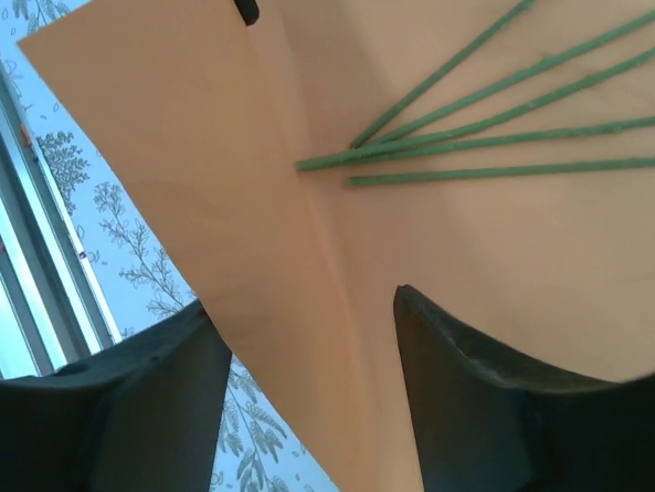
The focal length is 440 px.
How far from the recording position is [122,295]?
9.98 inches

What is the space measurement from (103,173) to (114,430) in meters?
0.24

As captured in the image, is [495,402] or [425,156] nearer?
[495,402]

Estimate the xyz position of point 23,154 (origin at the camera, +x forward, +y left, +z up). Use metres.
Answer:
(0.262, 0.188, 0.057)

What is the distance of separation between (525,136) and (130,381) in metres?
0.25

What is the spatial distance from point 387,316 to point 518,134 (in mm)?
131

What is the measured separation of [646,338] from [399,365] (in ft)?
0.46

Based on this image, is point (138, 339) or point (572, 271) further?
point (572, 271)

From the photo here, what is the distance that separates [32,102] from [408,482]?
0.32 m

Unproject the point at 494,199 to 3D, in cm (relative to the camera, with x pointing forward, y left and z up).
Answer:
(25.3, -9.7, 2.7)

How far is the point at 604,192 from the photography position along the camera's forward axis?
0.827ft

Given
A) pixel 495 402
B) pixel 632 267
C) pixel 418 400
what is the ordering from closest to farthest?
pixel 495 402 < pixel 418 400 < pixel 632 267

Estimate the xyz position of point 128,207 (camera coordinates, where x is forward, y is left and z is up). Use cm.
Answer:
(25.8, 12.0, 2.3)

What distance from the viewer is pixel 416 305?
0.12 m

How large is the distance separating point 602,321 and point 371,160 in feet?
0.52

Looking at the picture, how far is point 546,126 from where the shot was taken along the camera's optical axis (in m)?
0.26

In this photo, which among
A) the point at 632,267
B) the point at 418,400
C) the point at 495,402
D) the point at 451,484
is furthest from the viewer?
the point at 632,267

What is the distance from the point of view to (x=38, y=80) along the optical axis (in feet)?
0.87

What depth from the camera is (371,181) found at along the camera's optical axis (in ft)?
0.83

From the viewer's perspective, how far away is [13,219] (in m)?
0.26

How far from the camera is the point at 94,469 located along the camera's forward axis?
0.06 m

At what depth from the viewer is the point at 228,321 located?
0.13 metres

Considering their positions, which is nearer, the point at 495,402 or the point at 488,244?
the point at 495,402
